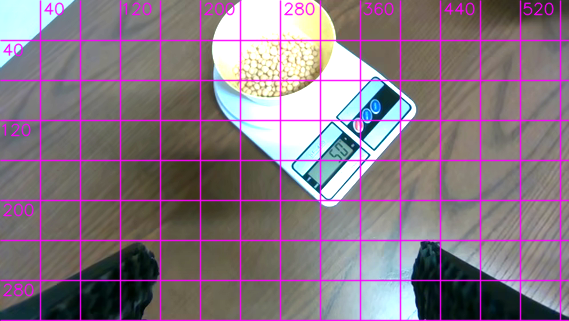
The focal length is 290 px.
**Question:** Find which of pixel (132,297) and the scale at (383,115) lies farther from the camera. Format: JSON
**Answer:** {"estimate": "scale at (383,115)"}

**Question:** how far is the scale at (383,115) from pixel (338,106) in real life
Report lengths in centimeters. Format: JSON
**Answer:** {"estimate_cm": 5.0}

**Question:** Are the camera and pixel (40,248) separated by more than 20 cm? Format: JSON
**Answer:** {"estimate": true}

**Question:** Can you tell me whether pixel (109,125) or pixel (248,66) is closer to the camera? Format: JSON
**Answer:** {"estimate": "pixel (248,66)"}

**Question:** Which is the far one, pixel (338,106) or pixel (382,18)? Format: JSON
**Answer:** {"estimate": "pixel (382,18)"}

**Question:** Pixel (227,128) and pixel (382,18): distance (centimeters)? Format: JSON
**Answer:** {"estimate_cm": 24.4}

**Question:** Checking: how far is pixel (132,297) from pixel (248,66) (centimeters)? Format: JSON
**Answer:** {"estimate_cm": 26.2}

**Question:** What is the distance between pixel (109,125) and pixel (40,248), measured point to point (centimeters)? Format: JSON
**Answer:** {"estimate_cm": 16.2}

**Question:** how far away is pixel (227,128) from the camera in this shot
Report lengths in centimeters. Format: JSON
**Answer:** {"estimate_cm": 34.9}

